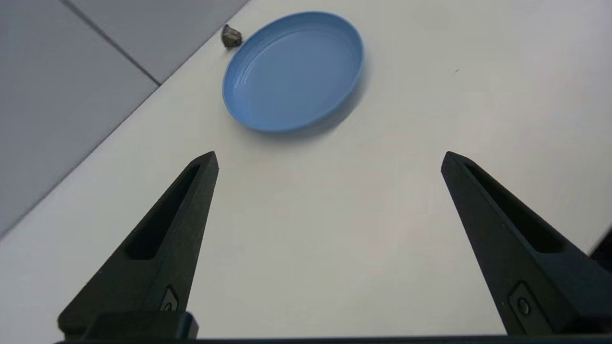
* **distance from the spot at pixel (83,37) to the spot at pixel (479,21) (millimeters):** 521
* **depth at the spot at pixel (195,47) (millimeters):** 530
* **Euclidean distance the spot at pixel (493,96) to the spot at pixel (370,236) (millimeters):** 200
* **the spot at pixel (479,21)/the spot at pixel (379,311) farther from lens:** spot at pixel (479,21)
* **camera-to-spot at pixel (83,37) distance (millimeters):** 421
